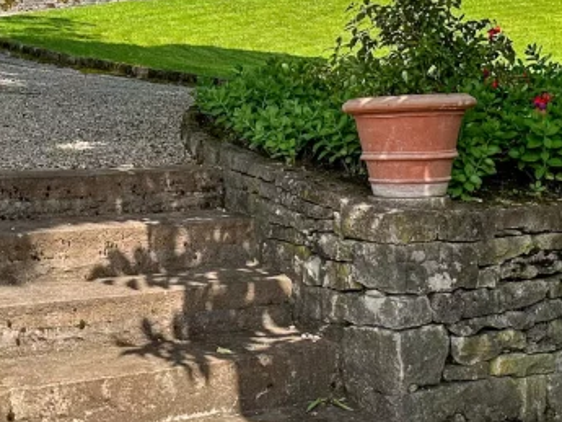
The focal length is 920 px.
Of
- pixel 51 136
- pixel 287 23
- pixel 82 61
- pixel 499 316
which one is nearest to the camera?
pixel 499 316

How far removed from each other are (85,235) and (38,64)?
7100 millimetres

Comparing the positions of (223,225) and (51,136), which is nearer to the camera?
(223,225)

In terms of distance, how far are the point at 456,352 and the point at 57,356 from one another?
1584mm

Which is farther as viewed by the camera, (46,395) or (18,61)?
(18,61)

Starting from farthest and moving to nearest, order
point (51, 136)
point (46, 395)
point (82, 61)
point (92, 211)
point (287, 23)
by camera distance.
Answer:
point (287, 23) → point (82, 61) → point (51, 136) → point (92, 211) → point (46, 395)

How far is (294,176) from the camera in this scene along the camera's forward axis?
4.24m

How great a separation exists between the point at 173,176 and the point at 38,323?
1.46m

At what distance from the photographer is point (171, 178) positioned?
488 centimetres

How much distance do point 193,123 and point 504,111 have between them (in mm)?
2118

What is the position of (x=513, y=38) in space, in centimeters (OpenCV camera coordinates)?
(356, -267, 1435)

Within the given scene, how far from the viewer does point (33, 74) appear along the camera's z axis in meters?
9.55

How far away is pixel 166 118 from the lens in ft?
23.0

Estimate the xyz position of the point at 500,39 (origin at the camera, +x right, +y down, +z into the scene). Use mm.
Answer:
(1179, -929, 5036)

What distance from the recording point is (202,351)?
12.3ft

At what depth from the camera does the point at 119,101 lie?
25.3 feet

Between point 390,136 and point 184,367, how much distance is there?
122 cm

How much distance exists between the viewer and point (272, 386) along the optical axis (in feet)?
12.4

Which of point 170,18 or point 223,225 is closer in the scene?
point 223,225

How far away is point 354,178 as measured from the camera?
165 inches

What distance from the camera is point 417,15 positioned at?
15.5 feet

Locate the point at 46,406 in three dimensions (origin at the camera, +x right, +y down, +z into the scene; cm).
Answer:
(-84, 70, 328)

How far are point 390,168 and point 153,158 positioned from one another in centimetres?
209
